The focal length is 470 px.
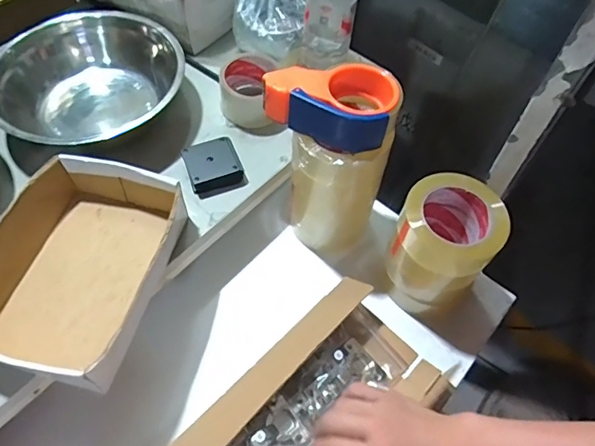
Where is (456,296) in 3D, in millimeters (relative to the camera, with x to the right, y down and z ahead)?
(206, 95, 614)

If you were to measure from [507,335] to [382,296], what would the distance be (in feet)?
2.720

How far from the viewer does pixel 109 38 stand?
2.140ft

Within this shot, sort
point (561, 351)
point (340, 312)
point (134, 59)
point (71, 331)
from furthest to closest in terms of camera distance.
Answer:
point (561, 351), point (134, 59), point (340, 312), point (71, 331)

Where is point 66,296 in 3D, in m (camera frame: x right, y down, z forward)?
(-0.255, 0.082, 0.524)

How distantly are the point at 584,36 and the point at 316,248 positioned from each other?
1.316ft

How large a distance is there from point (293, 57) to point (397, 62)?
241mm

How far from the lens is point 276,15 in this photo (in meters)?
0.688

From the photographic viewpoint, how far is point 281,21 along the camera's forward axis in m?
0.686

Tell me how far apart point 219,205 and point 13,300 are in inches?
9.82

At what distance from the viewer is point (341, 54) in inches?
26.20

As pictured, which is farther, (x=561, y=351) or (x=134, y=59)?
(x=561, y=351)

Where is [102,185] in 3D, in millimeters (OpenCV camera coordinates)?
(-239, -46, 580)

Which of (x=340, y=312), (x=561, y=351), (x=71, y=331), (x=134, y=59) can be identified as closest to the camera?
(x=71, y=331)

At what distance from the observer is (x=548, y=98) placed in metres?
0.576

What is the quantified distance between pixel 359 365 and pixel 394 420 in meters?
0.144

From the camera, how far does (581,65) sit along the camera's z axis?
1.746 feet

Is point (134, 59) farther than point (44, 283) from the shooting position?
Yes

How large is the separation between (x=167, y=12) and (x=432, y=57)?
0.430 m

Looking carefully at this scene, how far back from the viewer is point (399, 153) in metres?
0.921

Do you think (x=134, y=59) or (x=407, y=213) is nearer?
(x=407, y=213)

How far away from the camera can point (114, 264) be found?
547 mm

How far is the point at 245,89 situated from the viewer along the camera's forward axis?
2.310ft
